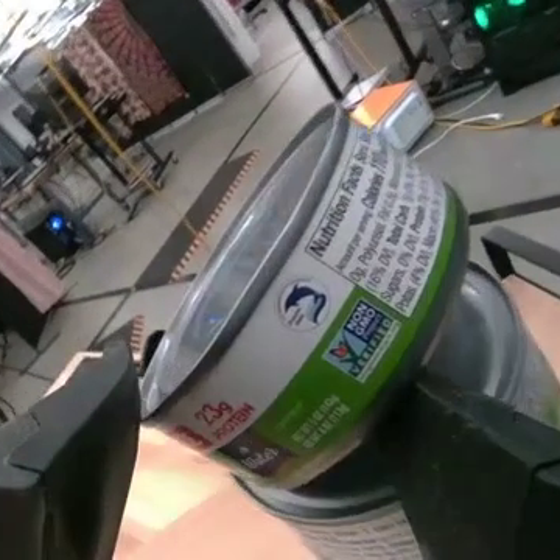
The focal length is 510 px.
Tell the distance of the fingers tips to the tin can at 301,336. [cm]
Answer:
2.8 cm
